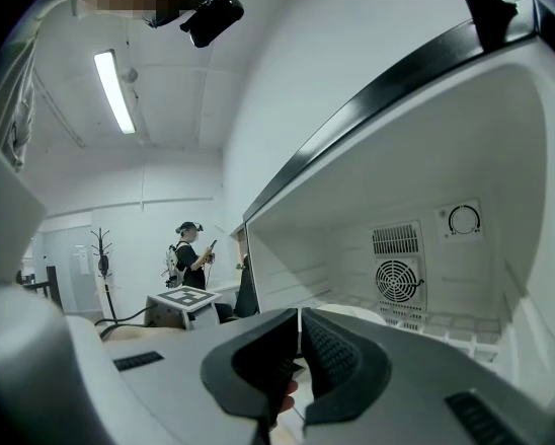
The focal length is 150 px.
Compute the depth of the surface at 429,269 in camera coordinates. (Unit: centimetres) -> 16.3
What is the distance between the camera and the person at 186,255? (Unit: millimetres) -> 1525
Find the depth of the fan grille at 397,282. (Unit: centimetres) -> 21.1
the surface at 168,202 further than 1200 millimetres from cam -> yes
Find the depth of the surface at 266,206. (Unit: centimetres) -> 19.9
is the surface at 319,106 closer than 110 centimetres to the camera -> yes
